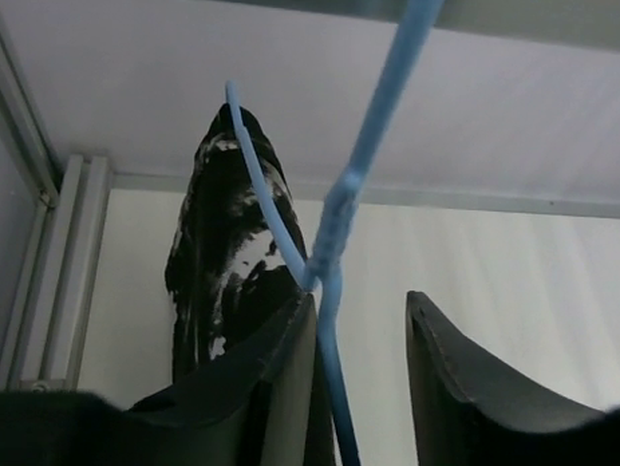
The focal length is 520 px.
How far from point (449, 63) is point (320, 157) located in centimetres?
18.0

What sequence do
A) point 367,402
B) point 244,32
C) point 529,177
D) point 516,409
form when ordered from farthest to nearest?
1. point 529,177
2. point 367,402
3. point 244,32
4. point 516,409

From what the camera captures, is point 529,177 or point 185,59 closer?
point 185,59

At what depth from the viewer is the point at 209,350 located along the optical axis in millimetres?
235

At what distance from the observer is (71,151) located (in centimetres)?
57.1

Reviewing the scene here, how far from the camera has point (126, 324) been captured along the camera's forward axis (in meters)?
0.512

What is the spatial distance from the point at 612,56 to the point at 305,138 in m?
0.318

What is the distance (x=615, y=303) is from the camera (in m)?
0.609

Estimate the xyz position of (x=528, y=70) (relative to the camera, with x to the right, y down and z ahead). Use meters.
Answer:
(0.214, -0.160, 0.497)

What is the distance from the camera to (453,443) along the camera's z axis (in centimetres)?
8.1

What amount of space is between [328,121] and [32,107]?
28.2 cm

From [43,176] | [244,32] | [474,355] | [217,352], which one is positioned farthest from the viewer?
[43,176]

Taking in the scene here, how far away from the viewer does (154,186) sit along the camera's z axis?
59.8 centimetres

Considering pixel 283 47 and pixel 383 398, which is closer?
pixel 283 47

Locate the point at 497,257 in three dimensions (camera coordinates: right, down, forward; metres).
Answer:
(0.228, 0.030, 0.618)

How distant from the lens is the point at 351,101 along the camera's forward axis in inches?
20.72

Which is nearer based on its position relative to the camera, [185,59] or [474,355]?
[474,355]

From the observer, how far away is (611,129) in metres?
0.575

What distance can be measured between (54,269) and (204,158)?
28.1cm

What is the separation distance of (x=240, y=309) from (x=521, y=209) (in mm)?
536

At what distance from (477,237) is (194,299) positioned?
0.449m

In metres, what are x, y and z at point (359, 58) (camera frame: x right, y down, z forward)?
(0.046, -0.160, 0.479)

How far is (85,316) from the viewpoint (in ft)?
1.650
